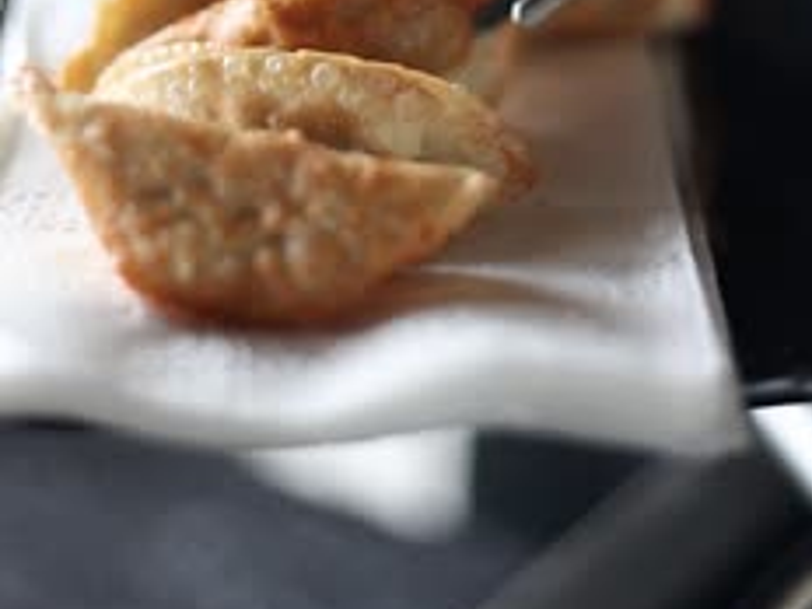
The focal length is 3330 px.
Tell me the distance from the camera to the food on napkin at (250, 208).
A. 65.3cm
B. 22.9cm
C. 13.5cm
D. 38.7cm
A. 65.3cm
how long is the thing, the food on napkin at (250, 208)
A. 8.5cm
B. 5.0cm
A. 8.5cm
